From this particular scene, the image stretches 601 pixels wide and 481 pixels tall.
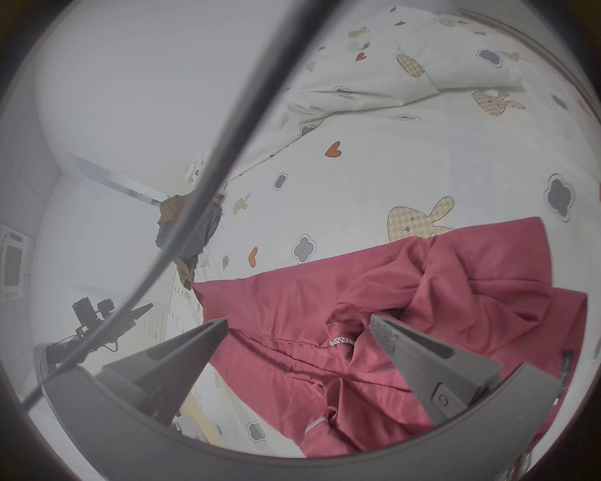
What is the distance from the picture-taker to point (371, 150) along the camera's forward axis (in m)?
0.220

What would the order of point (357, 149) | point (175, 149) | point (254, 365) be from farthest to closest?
point (175, 149) > point (357, 149) > point (254, 365)

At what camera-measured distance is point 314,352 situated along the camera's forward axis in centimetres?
18.1

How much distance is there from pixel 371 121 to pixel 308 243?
9.45 inches

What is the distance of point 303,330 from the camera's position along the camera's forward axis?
0.621ft

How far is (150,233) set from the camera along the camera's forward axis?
7.916ft

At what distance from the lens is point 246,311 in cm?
26.7

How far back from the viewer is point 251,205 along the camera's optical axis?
16.99 inches

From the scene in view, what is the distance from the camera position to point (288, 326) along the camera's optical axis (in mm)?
201

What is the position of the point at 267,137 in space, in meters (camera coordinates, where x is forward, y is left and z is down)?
(0.422, 0.095, -0.302)

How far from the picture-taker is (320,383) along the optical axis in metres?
0.145

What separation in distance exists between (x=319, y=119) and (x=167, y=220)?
2.139 ft

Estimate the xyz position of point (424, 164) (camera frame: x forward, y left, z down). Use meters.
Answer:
(0.159, -0.154, -0.094)

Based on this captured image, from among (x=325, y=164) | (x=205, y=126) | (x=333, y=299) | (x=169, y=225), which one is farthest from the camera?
(x=205, y=126)

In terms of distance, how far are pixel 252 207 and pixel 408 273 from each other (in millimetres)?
390

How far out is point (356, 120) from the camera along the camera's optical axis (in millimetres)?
255

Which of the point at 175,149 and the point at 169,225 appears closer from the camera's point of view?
the point at 169,225

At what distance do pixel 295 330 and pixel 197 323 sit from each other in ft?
1.606

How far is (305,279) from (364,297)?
3.46 inches

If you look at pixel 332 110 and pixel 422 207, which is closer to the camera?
pixel 422 207

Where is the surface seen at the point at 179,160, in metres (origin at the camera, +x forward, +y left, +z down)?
(1.198, 1.114, -0.744)

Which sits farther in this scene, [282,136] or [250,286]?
[282,136]

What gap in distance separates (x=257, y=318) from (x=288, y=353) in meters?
0.072
